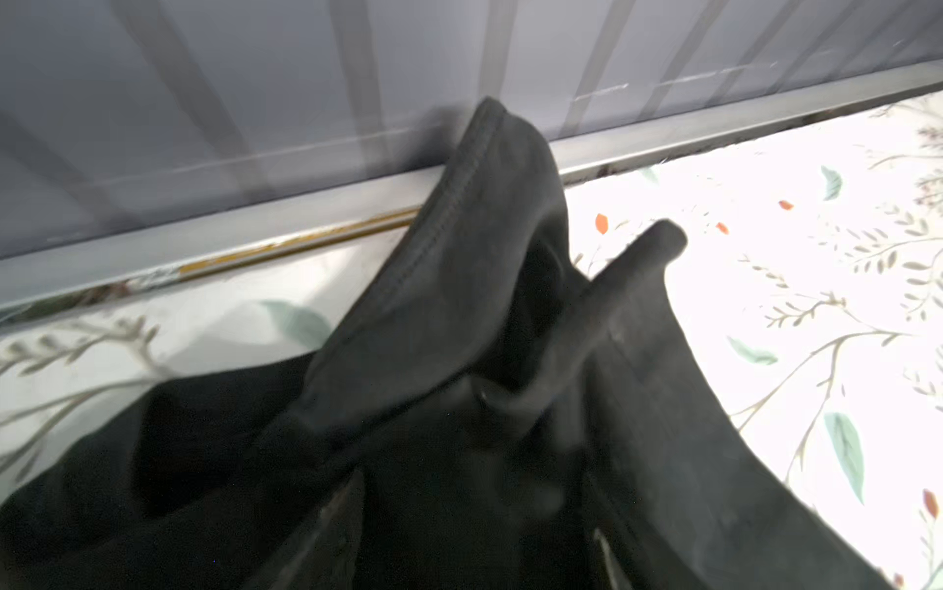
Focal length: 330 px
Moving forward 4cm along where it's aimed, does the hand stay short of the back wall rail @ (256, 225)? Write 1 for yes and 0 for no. 1
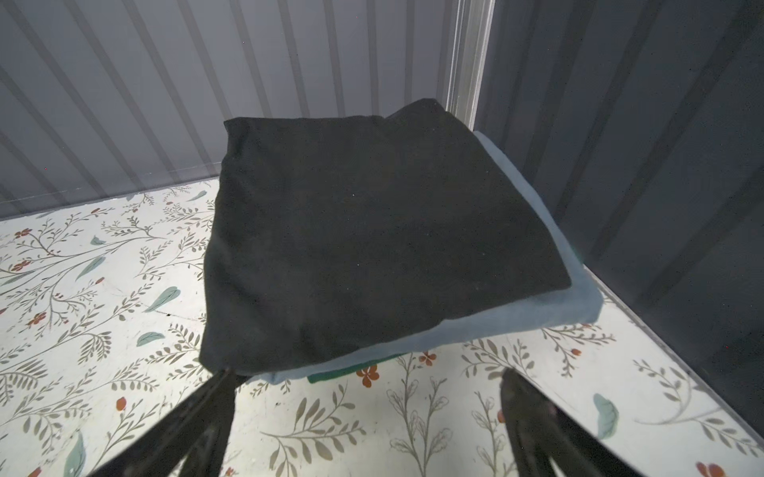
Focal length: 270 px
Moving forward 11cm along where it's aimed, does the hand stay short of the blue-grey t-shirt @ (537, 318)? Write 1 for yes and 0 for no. 0
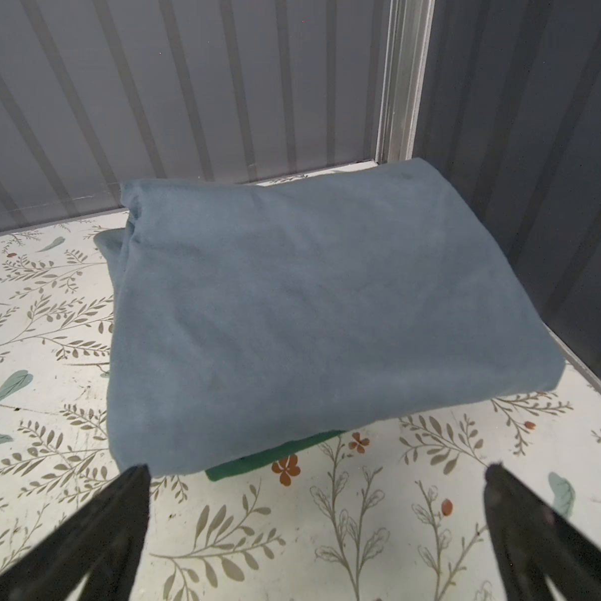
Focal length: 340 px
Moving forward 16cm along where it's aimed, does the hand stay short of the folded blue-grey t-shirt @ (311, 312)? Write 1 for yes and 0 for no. 0
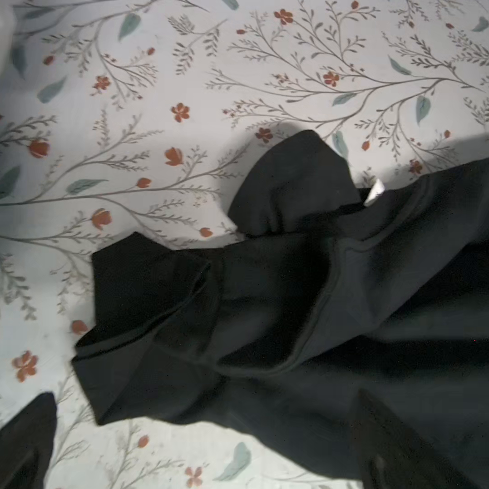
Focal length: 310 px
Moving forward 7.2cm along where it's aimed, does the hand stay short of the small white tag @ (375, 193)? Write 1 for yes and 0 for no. 1
